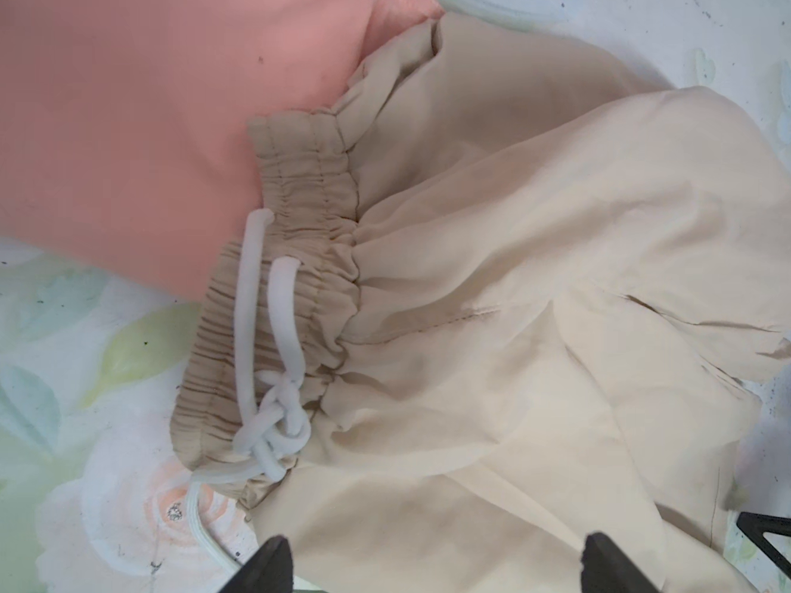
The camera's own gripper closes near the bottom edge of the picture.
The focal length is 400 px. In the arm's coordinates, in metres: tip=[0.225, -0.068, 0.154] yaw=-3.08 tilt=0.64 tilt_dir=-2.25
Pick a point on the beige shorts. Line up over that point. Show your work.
Beige shorts: pixel (559, 239)
Spot straight below the gripper: (316, 429)
Error right in the image ≈ 0.091 m
Error up in the image ≈ 0.090 m
Image right, in the arm's axes = (cos(yaw), sin(yaw)) = (cos(-3.08), sin(-3.08)) = (-0.998, -0.062)
Image up, in the arm's axes = (-sin(yaw), cos(yaw)) = (0.062, -0.998)
Move = error right · image right + error up · image up = 0.091 · (-0.998, -0.062) + 0.090 · (0.062, -0.998) = (-0.085, -0.095) m
Goal = tip + move = (0.225, -0.068) + (-0.085, -0.095) = (0.140, -0.163) m
Length of the move = √((-0.085)² + (-0.095)²) = 0.127 m
Already lined up (within 0.02 m)? 0.127 ≥ 0.02, so no
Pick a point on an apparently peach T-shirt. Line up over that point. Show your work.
Apparently peach T-shirt: pixel (70, 105)
Spot straight below the gripper: (316, 429)
Error right in the image ≈ -0.096 m
Error up in the image ≈ 0.130 m
Image right, in the arm's axes = (cos(yaw), sin(yaw)) = (cos(-3.08), sin(-3.08)) = (-0.998, -0.062)
Image up, in the arm's axes = (-sin(yaw), cos(yaw)) = (0.062, -0.998)
Move = error right · image right + error up · image up = -0.096 · (-0.998, -0.062) + 0.130 · (0.062, -0.998) = (0.104, -0.124) m
Goal = tip + move = (0.225, -0.068) + (0.104, -0.124) = (0.329, -0.192) m
Length of the move = √(0.104² + (-0.124)²) = 0.162 m
Already lined up (within 0.02 m)? 0.162 ≥ 0.02, so no
